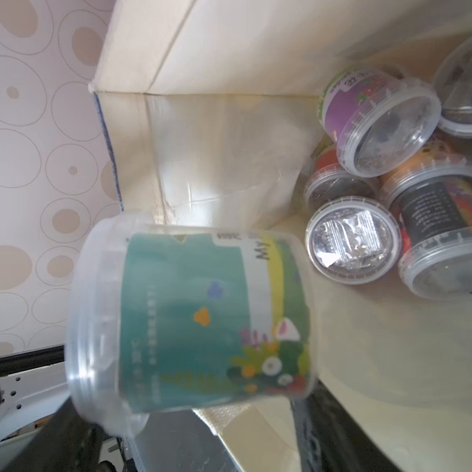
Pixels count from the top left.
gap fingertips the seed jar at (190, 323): 41mm
